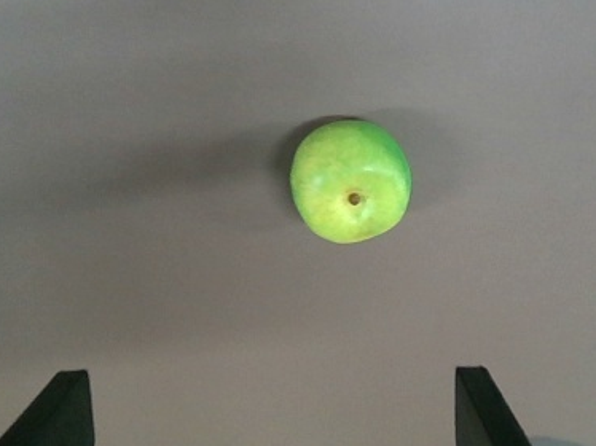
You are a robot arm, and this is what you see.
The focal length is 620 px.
**Question:** Move the jaws to point at the apple: how far each way? A rough figure will do.
**Answer:** Correction is 37 mm to the right and 15 mm up.

